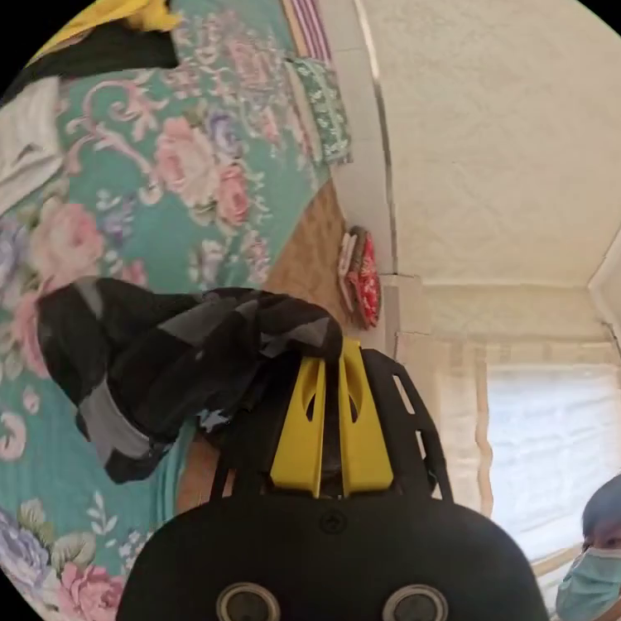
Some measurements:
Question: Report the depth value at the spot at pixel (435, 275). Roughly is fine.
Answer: 1.9 meters

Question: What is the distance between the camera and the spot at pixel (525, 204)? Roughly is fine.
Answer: 1.1 meters

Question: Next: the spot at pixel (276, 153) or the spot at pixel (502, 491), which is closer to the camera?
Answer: the spot at pixel (276, 153)

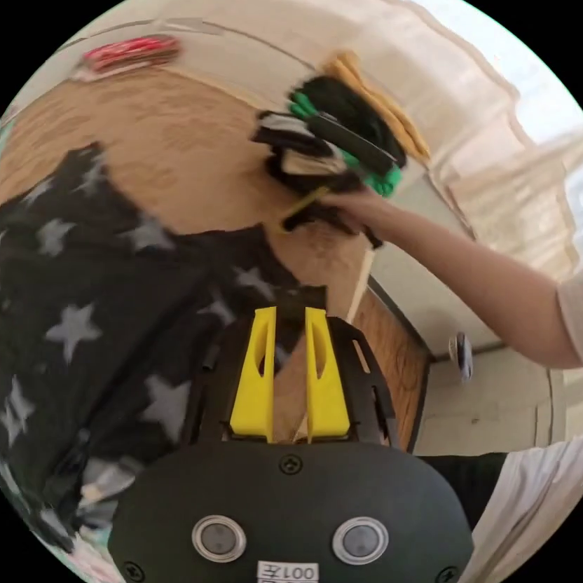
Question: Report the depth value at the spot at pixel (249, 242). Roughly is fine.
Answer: 0.3 meters

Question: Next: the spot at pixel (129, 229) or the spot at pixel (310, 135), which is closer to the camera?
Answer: the spot at pixel (129, 229)

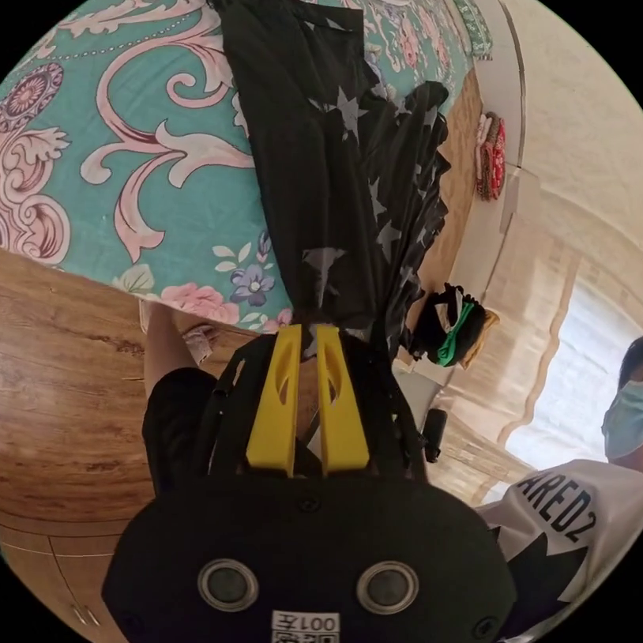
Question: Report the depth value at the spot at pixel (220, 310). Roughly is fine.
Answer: 0.2 meters

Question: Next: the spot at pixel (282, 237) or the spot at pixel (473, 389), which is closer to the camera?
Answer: the spot at pixel (282, 237)

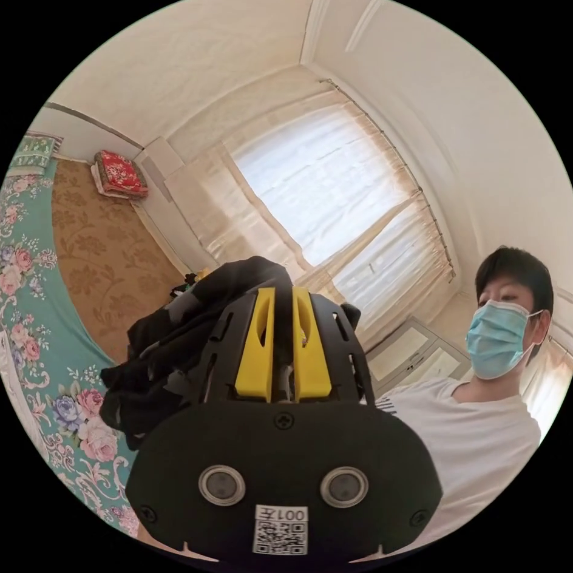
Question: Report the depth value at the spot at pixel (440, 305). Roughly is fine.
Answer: 2.1 meters

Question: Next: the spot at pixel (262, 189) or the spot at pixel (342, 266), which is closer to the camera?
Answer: the spot at pixel (262, 189)

